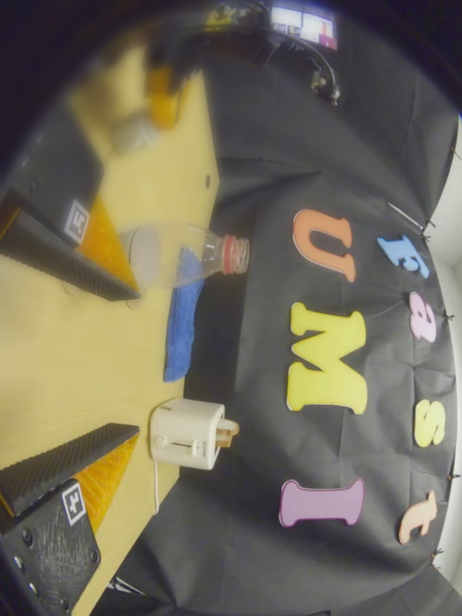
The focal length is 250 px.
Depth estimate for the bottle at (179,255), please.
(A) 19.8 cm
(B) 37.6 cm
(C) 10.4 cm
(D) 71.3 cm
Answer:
(A)
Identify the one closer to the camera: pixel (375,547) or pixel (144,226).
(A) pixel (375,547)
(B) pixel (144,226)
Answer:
(B)
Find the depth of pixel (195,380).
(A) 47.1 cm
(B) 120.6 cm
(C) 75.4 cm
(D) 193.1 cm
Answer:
(C)
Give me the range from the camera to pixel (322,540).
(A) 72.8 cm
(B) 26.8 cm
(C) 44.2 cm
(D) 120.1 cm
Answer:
(C)
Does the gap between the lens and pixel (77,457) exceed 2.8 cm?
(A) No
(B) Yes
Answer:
(B)
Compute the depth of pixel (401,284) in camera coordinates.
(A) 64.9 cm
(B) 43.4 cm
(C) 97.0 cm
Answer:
(C)
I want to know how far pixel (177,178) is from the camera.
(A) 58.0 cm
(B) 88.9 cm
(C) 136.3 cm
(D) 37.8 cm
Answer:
(A)
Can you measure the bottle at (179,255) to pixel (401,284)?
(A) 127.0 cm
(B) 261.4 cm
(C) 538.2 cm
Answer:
(A)
